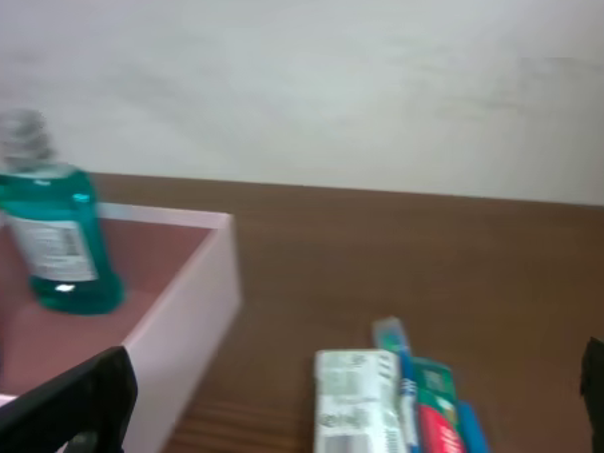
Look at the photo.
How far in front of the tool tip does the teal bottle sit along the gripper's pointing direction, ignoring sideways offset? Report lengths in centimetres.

21.9 centimeters

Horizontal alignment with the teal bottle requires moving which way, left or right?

Left

